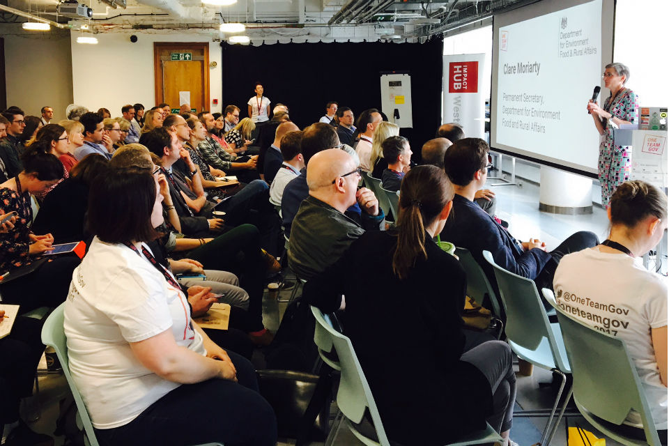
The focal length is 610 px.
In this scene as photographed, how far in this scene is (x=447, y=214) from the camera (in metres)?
2.15

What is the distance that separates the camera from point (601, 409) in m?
1.98

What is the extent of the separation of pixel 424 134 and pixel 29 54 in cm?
1030

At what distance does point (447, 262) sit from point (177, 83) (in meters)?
14.5

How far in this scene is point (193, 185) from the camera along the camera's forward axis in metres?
5.23

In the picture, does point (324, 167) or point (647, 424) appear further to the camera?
point (324, 167)

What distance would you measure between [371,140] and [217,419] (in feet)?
19.4

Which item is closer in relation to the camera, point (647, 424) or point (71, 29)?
point (647, 424)

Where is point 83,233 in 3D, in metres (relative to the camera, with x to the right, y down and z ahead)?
(-1.38, 0.06, 3.38)

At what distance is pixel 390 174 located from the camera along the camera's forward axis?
16.3ft

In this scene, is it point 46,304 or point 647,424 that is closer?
point 647,424

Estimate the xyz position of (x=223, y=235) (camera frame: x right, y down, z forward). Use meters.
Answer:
(-0.71, 0.08, 3.91)

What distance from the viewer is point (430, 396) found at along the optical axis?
1852 mm

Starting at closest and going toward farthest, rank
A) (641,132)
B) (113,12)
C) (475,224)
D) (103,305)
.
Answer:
(103,305) < (475,224) < (641,132) < (113,12)

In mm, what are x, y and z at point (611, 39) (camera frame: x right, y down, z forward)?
(2741, -1817, 6062)

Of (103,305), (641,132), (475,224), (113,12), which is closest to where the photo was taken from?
(103,305)

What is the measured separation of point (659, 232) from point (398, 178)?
2.89 m

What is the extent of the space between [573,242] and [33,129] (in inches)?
259

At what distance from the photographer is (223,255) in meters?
3.85

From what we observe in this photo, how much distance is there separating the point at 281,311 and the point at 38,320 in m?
1.81

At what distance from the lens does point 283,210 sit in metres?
3.86

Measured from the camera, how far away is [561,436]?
2715mm

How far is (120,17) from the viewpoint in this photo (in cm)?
1479
